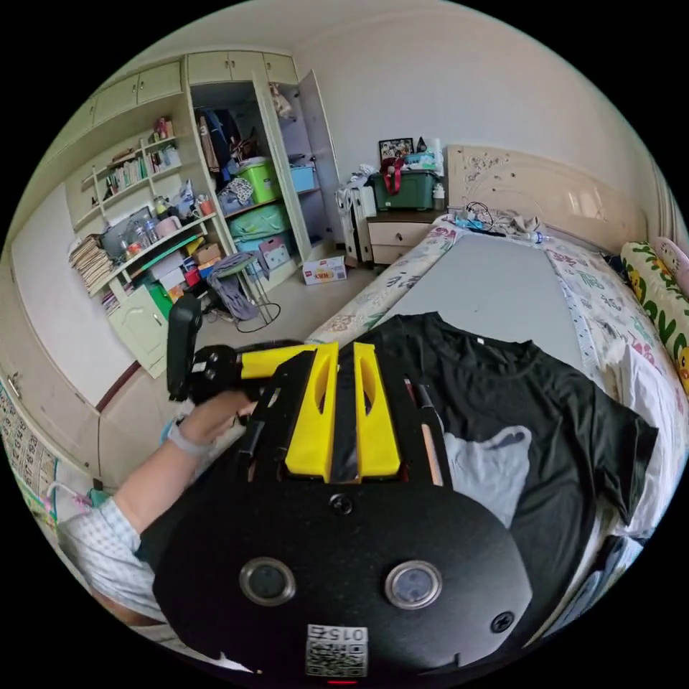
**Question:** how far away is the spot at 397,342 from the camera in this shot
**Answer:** 16.0 inches.

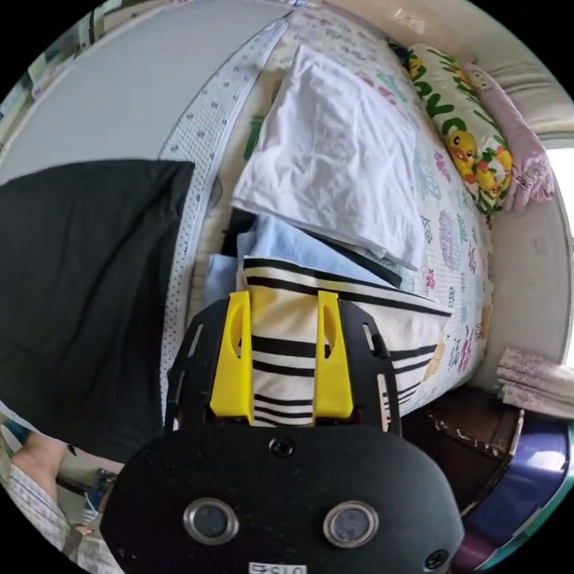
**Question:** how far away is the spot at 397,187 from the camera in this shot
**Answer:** 12.0 inches.

